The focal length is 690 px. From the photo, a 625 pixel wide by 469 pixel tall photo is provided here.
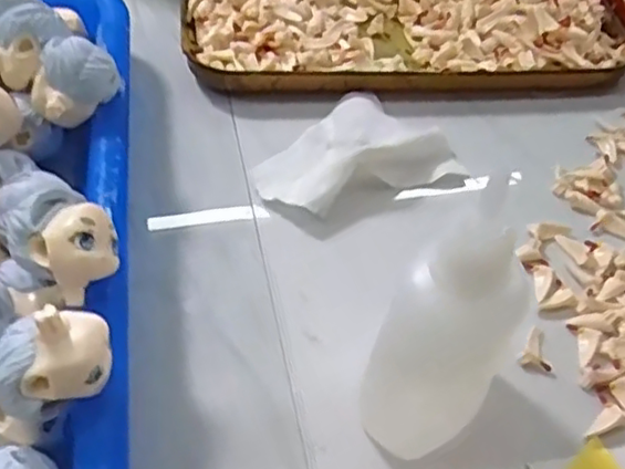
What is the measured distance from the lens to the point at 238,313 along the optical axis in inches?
8.75

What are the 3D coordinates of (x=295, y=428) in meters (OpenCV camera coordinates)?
(-0.005, 0.056, 0.199)

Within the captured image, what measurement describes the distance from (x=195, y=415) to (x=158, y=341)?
0.03 m

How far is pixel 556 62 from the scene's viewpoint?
0.30m

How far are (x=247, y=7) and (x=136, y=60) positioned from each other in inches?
2.07

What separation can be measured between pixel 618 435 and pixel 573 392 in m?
0.02

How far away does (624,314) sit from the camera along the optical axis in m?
0.22

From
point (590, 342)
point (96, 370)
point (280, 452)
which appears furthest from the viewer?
point (590, 342)

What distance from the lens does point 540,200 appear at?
0.26 m

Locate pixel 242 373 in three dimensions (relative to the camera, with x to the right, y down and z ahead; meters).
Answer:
(-0.021, 0.042, 0.209)

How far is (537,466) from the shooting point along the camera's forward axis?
0.632 feet

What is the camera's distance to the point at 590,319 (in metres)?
0.23

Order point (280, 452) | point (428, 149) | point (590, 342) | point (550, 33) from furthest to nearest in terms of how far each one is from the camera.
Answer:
point (550, 33) → point (428, 149) → point (590, 342) → point (280, 452)

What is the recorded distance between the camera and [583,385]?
21.0 cm

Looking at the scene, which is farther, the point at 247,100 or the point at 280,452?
the point at 247,100

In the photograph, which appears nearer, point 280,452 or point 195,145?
point 280,452

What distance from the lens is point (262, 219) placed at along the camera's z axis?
24.6 centimetres

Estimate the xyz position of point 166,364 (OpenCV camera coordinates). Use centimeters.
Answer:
(-4.3, 3.9, 20.8)

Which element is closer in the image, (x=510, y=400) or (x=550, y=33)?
(x=510, y=400)

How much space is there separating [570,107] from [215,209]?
16.0cm

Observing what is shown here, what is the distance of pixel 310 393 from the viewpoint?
0.20 metres

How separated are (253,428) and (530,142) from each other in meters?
0.16

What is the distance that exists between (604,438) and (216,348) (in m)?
0.12
